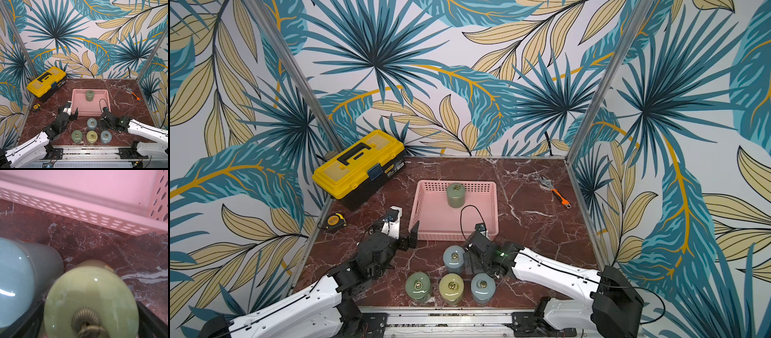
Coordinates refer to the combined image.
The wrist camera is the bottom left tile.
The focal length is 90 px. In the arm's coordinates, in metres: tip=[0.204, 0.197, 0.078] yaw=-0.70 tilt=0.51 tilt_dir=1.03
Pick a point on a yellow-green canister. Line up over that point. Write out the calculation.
Yellow-green canister: pixel (91, 286)
Where the gripper would land: (88, 306)
Error right in the image ≈ 0.004 m
Error up in the image ≈ 0.026 m
Image right, in the arm's axes = (cos(yaw), sin(yaw)) = (cos(-0.70), sin(-0.70)) = (0.765, -0.644)
Image up, in the arm's axes = (-sin(yaw), cos(yaw)) = (0.644, 0.765)
Move = error right × image right + error up × image up = 0.004 × (0.765, -0.644) + 0.026 × (0.644, 0.765) = (0.020, 0.017) m
Goal = tip + move = (0.204, 0.197) + (0.020, 0.017) = (0.224, 0.214) m
Distance to move = √(0.020² + 0.017²) = 0.026 m
Lined up already (within 0.02 m)? 0.026 ≥ 0.02, so no
